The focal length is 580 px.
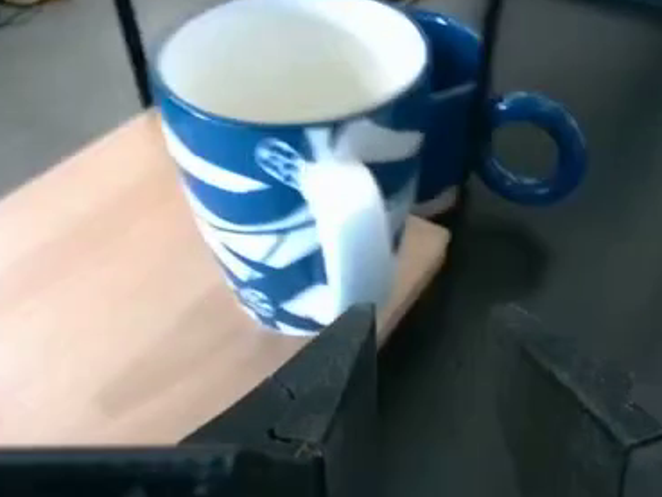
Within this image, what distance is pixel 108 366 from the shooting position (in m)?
0.227

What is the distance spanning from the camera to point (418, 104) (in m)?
0.161

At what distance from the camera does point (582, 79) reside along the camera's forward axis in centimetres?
42.4

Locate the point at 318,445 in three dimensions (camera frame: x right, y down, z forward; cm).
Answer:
(-0.1, 2.0, 5.9)

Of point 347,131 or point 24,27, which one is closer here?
point 347,131

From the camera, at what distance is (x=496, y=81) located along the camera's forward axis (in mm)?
427

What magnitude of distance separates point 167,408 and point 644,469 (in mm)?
185

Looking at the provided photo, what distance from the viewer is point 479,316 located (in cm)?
28.3

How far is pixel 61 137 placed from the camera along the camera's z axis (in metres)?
1.903

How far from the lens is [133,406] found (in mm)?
215

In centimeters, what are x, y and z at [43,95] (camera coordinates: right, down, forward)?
(-99.2, -53.2, 208.2)

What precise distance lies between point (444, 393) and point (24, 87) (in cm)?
227.4

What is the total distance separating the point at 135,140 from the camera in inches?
12.61

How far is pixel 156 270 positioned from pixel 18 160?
1.810 metres

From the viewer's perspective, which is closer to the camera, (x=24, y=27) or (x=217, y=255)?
(x=217, y=255)

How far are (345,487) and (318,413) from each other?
13mm

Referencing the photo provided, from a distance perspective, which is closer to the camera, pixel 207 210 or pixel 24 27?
pixel 207 210

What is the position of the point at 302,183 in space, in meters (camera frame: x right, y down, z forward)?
(-0.007, -0.017, 0.155)

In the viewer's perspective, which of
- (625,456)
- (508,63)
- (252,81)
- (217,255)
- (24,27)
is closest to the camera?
(625,456)

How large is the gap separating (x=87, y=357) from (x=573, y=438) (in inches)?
7.96

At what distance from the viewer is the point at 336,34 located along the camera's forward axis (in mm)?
181

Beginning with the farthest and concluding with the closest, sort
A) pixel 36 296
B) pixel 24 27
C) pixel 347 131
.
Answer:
pixel 24 27
pixel 36 296
pixel 347 131

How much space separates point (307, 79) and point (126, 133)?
186mm
